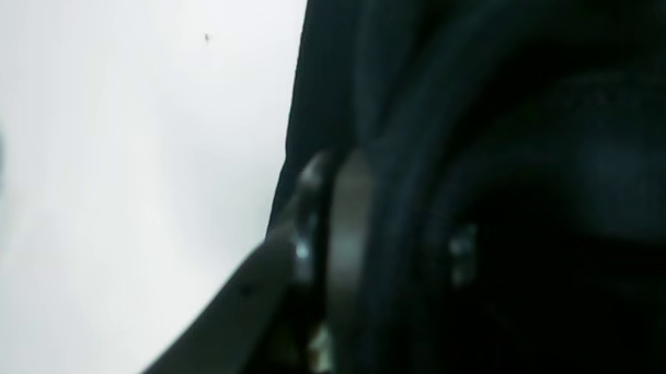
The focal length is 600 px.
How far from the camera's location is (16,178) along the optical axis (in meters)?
0.27

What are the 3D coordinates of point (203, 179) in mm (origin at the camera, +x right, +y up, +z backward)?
(-45, 2, -219)

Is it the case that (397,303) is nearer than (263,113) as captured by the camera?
Yes

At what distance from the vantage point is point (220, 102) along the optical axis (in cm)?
21.6

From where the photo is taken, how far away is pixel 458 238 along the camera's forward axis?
92 millimetres

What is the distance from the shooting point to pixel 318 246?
0.10 meters

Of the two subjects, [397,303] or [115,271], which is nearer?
[397,303]

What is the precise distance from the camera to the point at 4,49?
0.889ft

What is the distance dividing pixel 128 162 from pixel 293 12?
0.09 meters

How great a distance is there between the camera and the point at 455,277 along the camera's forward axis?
8.9 cm

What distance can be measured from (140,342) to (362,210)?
164mm

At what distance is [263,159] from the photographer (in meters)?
0.21

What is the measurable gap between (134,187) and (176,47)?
0.05 metres

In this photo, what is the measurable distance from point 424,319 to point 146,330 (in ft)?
0.54

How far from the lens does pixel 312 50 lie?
19.5 cm

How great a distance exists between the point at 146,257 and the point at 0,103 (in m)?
0.10

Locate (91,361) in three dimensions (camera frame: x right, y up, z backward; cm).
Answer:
(-9.4, -7.0, -24.2)

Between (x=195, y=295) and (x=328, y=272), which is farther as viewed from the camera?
(x=195, y=295)

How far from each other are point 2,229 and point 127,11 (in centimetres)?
10.9

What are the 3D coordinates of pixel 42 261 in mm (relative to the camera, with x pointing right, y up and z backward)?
(-117, -32, -258)

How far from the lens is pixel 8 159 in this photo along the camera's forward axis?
26.8 cm
